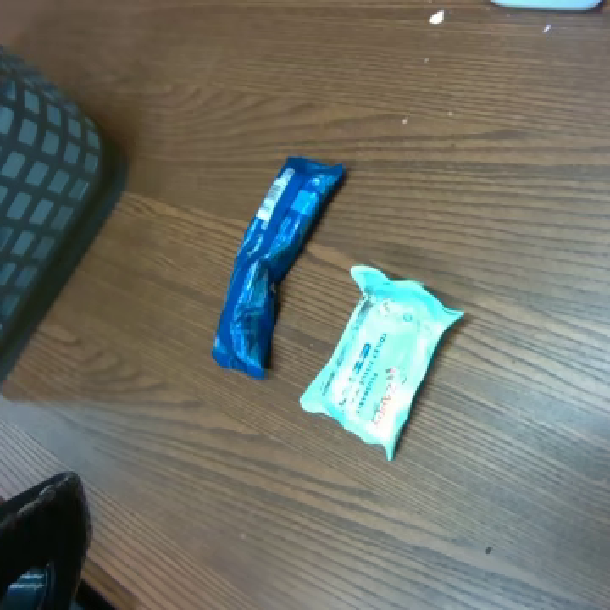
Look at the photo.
Vertical direction only, in the image: which way is the blue packet seen at x=309, y=178 from the teal packet seen at x=361, y=392, up or down?
up
If the goal is clearance from the blue packet seen at x=309, y=178, is the correct sideways move for the gripper right or left?
right
